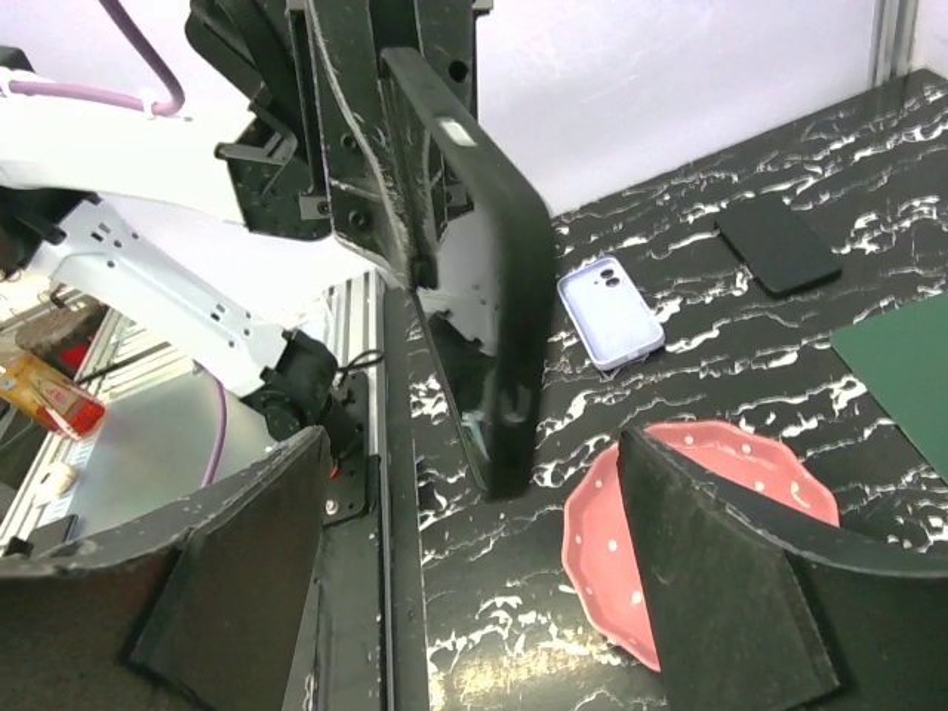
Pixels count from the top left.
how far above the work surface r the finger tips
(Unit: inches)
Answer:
13.2 inches
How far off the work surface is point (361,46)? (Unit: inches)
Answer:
15.6 inches
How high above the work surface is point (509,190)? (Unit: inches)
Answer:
15.8 inches
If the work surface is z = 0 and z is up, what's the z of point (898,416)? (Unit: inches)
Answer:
0.0 inches
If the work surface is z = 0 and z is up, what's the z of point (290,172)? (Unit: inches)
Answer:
13.1 inches
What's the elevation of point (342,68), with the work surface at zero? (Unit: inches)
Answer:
15.5 inches
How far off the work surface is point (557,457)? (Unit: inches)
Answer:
0.0 inches
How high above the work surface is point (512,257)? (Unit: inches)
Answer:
15.5 inches
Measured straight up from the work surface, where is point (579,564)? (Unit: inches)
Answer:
0.6 inches
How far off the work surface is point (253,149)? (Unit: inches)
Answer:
13.6 inches
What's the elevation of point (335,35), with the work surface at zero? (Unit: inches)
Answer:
15.8 inches
